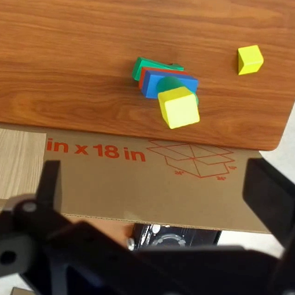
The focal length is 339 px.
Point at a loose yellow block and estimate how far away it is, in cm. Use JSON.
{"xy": [249, 61], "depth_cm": 50.1}
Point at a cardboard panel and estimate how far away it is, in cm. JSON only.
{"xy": [135, 193], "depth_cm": 48.0}
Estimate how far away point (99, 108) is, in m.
0.54
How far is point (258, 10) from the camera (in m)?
0.50
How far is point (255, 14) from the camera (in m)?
0.50
